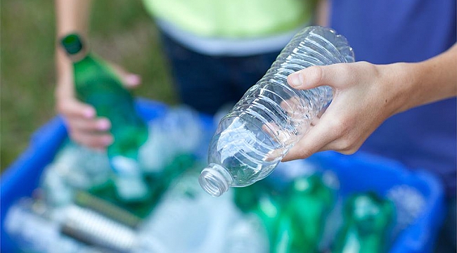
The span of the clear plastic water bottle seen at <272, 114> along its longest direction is 17.9 cm.
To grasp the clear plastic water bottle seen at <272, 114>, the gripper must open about 6.1 cm.
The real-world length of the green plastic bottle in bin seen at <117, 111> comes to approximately 21.7 cm.
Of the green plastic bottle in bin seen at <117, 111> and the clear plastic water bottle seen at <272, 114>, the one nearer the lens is the clear plastic water bottle.
